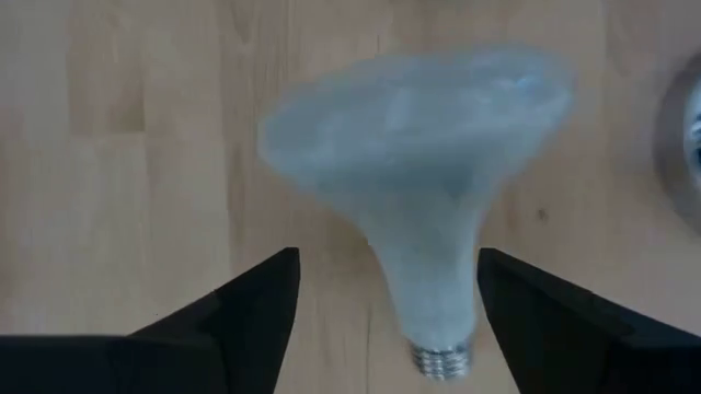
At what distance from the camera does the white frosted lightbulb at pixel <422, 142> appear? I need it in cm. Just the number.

15.3

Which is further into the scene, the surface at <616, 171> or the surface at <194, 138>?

surface at <194, 138>

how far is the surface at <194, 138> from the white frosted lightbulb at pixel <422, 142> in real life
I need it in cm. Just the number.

10.7

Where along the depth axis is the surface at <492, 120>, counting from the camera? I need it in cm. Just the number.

15.1

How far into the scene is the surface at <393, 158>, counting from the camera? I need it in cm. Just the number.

15.5

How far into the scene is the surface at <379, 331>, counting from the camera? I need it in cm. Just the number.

16.2

